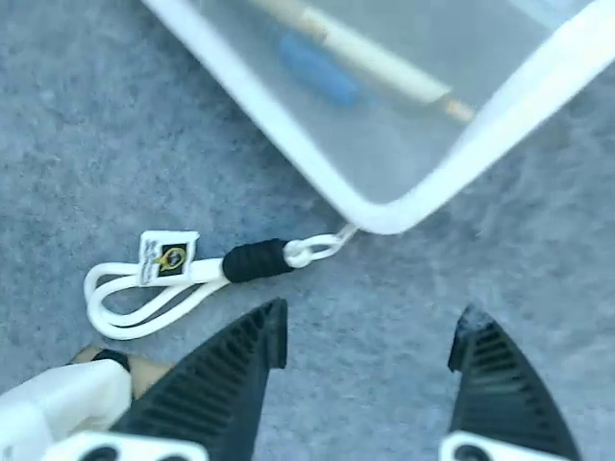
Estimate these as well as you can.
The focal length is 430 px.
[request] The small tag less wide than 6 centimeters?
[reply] Yes.
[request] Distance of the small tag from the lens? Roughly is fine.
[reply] Approx. 21 centimeters.
